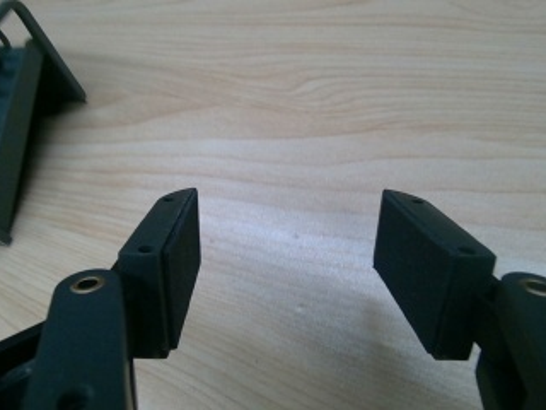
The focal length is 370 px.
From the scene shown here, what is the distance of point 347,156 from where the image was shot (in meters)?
0.157

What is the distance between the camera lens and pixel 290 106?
0.178 metres

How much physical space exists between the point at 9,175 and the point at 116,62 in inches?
3.93

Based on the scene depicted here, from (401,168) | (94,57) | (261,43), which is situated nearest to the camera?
(401,168)

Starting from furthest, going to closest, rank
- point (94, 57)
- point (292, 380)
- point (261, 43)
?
1. point (94, 57)
2. point (261, 43)
3. point (292, 380)

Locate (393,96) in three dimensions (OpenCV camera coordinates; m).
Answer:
(0.055, -0.050, 0.171)

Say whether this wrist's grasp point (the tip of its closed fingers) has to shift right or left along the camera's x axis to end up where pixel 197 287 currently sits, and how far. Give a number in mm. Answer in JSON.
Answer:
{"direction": "left", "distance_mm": 33}

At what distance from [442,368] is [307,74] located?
0.465 ft

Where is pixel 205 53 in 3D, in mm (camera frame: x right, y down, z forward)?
(-39, -87, 212)

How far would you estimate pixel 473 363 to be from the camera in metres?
0.111

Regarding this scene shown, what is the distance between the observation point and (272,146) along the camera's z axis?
16.6cm

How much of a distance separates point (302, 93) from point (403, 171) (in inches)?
2.53

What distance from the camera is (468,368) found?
0.362 feet

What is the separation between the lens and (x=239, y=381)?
0.385ft

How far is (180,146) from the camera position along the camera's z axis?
176 millimetres

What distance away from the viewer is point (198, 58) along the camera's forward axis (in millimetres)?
211

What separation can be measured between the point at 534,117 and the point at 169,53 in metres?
0.188

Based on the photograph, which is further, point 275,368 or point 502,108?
point 502,108

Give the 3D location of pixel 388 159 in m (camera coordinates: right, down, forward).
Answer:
(0.047, -0.018, 0.153)

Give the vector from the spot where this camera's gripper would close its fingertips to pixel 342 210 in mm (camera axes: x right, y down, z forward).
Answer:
(22, -4, 31)

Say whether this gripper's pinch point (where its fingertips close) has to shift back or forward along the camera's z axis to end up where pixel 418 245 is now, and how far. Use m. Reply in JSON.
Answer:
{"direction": "back", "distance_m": 0.030}

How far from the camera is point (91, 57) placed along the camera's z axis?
0.231 meters

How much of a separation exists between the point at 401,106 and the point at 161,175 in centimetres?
11.2

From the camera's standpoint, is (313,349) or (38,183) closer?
(313,349)

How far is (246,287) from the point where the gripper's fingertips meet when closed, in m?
0.034

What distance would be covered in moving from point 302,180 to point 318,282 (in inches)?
1.75

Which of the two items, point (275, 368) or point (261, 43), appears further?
point (261, 43)
